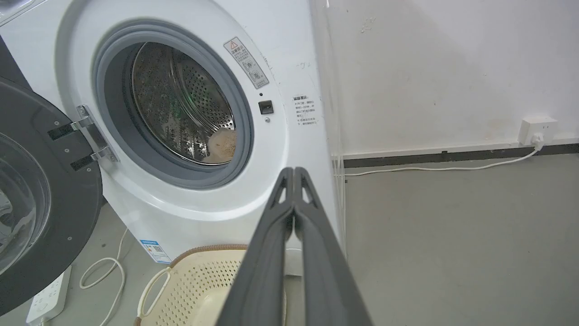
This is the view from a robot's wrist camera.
Range to the surface at (368,36)?

74.1cm

Range to the surface at (60,106)?

45.3cm

From this vantage point, how far off is the surface at (113,261)?

80.5cm

Tell me: the surface at (122,261) or the surface at (211,51), which is nearer the camera?

The surface at (211,51)

what's the real distance the surface at (211,51) to the surface at (122,261)

86.6cm

